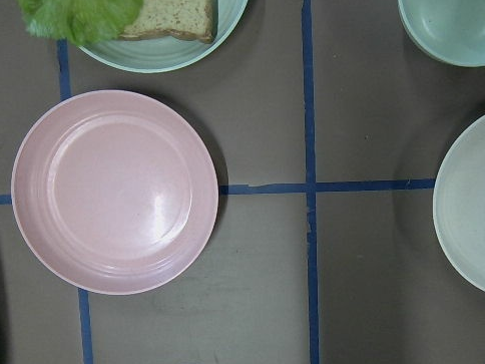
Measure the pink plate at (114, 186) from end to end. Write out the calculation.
Actual size ≈ 19.9 cm
Endpoints: (40, 118), (188, 266)
Apparent size = √((188 − 40)² + (266 − 118)²) = 209 px
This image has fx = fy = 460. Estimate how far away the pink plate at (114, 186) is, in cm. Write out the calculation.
Distance = focal length × actual size / apparent size = 460 × 19.9 / 209 = 43.8 cm
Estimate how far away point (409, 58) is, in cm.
47.1
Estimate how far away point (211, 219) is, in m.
0.466
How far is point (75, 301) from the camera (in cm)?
49.0
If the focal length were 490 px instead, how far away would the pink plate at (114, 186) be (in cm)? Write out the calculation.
Distance = focal length × actual size / apparent size = 490 × 19.9 / 209 = 46.7 cm
